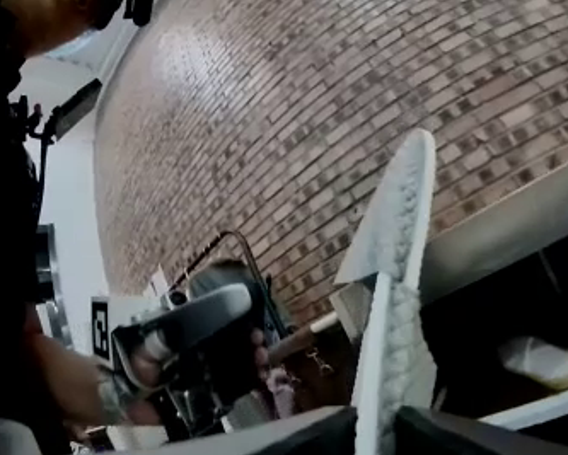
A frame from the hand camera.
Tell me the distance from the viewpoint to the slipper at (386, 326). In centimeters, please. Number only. 9.2
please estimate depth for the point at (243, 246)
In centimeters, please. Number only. 93.7
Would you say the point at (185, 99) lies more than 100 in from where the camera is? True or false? False
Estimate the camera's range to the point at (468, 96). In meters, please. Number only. 0.671
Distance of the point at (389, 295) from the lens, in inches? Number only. 3.9
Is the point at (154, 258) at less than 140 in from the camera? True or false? True
